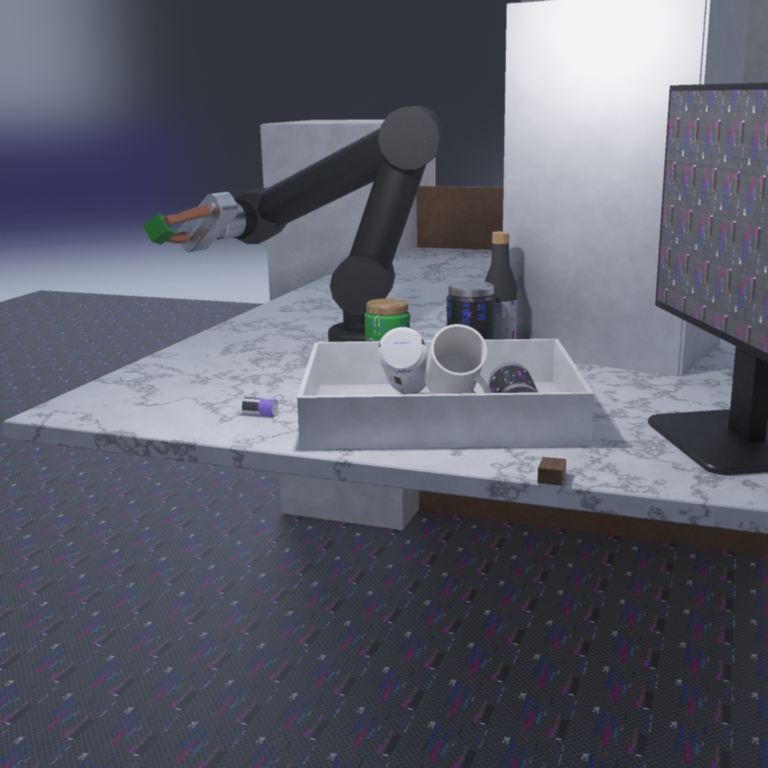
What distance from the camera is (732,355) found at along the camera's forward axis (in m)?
1.73

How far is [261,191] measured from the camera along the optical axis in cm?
199.9

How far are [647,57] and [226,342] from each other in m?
0.93

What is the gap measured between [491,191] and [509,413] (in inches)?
67.89

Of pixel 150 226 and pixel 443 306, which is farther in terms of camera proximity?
pixel 443 306

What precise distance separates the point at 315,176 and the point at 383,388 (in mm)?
517

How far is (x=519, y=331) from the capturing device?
1.75 meters

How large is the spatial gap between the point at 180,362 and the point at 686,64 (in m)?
1.00

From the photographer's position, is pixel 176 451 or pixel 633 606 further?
pixel 633 606

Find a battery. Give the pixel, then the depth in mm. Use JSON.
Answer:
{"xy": [259, 406], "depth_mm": 1443}

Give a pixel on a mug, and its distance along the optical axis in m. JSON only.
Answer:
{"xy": [456, 357], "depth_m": 1.415}

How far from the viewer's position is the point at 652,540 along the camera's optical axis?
9.949 feet

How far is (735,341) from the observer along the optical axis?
128.0cm

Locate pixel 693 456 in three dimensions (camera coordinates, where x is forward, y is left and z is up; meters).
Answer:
(1.242, -0.402, -0.094)

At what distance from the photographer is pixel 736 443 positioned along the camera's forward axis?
127.8 cm

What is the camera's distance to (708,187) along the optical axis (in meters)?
1.33

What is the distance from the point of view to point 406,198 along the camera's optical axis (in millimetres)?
1733

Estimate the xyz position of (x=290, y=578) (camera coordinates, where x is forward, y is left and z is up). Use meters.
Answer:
(2.837, 0.277, -0.577)
